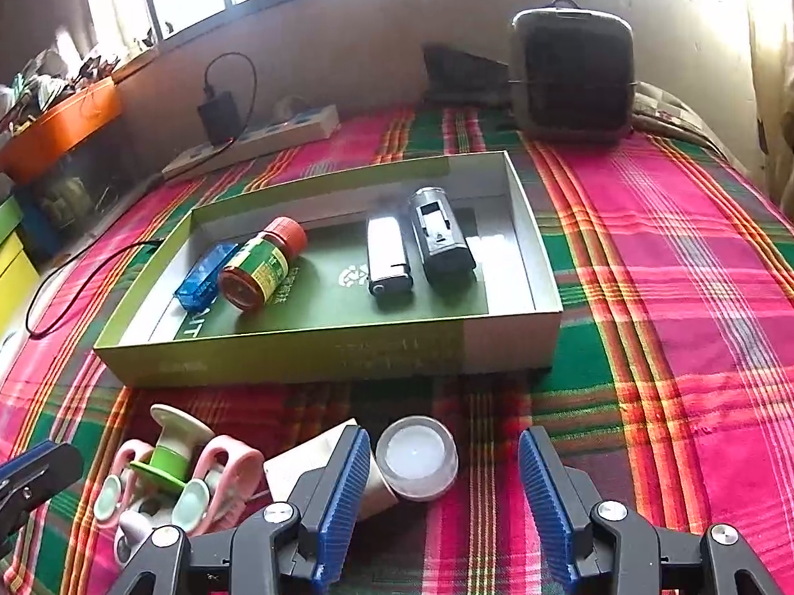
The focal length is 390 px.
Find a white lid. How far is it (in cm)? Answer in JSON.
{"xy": [416, 452], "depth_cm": 13.0}
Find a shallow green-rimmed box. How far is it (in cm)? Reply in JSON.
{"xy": [188, 345], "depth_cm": 15.2}
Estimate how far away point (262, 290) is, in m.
0.200
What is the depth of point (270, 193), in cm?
25.1
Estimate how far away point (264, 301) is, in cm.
20.6
